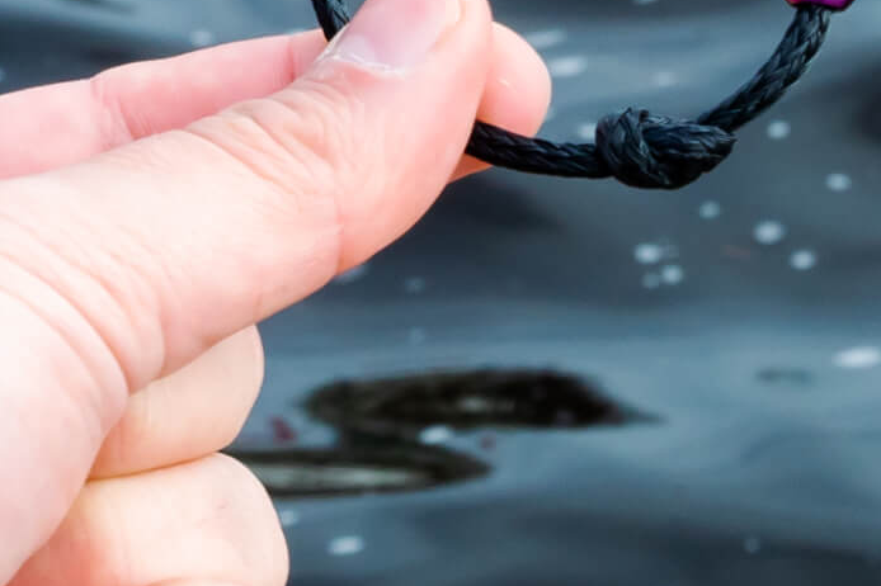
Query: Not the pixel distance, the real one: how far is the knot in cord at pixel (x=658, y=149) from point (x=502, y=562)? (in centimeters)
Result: 9.1 cm
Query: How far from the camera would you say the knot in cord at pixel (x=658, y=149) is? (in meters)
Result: 0.293 m
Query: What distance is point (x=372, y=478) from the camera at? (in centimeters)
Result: 37.4 cm
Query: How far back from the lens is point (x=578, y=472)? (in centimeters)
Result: 37.0 cm
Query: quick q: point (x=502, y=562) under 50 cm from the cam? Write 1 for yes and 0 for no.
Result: 1
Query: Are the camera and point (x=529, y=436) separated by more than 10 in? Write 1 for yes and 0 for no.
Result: 1
